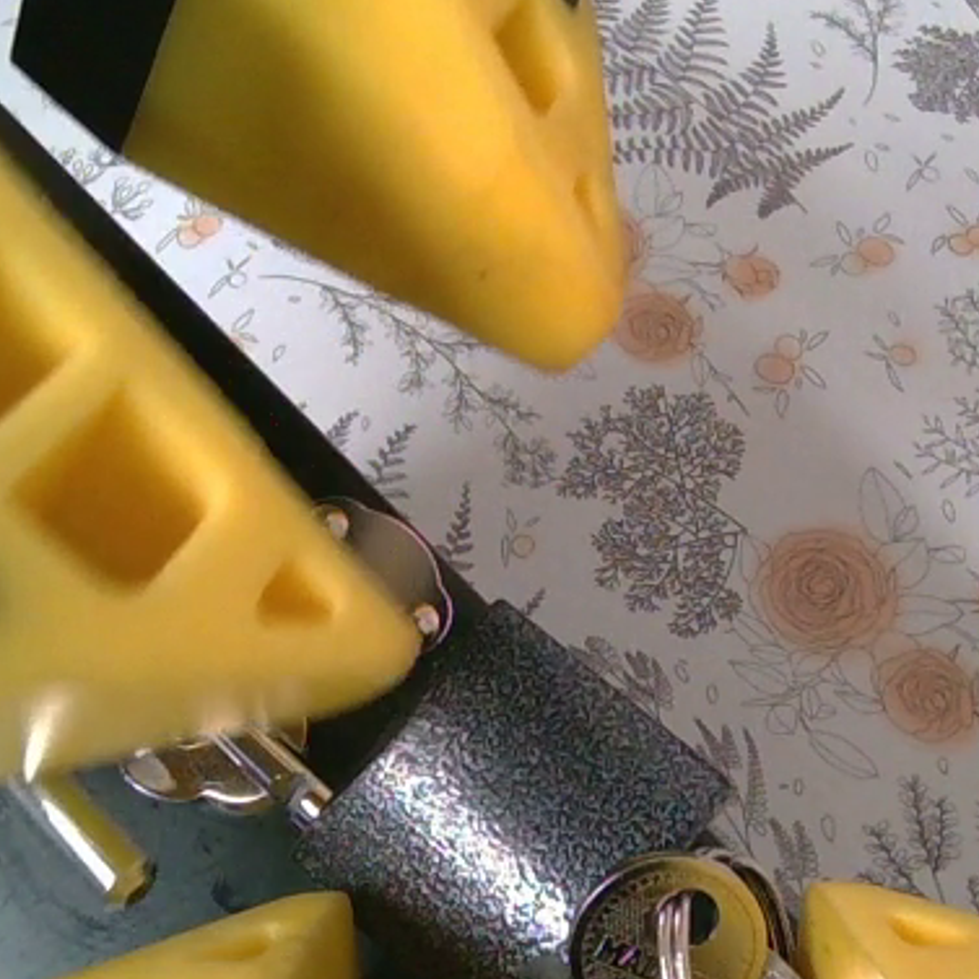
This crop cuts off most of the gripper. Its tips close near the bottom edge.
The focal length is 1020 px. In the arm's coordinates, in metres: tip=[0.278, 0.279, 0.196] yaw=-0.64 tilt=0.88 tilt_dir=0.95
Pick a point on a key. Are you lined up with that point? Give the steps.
Key: pixel (645, 936)
Where the gripper would land if lowered vertically: (581, 938)
Error right in the image ≈ 0.006 m
Error up in the image ≈ 0.001 m
Image right, in the arm's axes = (cos(yaw), sin(yaw)) = (cos(-0.64), sin(-0.64)) = (0.802, -0.597)
Image up, in the arm's axes = (-sin(yaw), cos(yaw)) = (0.597, 0.802)
Move = error right × image right + error up × image up = 0.006 × (0.802, -0.597) + 0.001 × (0.597, 0.802) = (0.005, -0.003) m
Target = tip + move = (0.278, 0.279) + (0.005, -0.003) = (0.283, 0.276) m
Length of the move = √(0.005² + (-0.003)²) = 0.006 m
Lined up (within 0.02 m)? 0.006 < 0.02, so yes
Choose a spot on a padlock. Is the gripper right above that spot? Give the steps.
Padlock: pixel (486, 798)
Where the gripper would land if lowered vertically: (581, 938)
Error right in the image ≈ -0.009 m
Error up in the image ≈ 0.013 m
Image right, in the arm's axes = (cos(yaw), sin(yaw)) = (cos(-0.64), sin(-0.64)) = (0.802, -0.597)
Image up, in the arm's axes = (-sin(yaw), cos(yaw)) = (0.597, 0.802)
Move = error right × image right + error up × image up = -0.009 × (0.802, -0.597) + 0.013 × (0.597, 0.802) = (0.001, 0.016) m
Target = tip + move = (0.278, 0.279) + (0.001, 0.016) = (0.279, 0.295) m
Length of the move = √(0.001² + 0.016²) = 0.016 m
Lined up (within 0.02 m)? 0.016 < 0.02, so yes
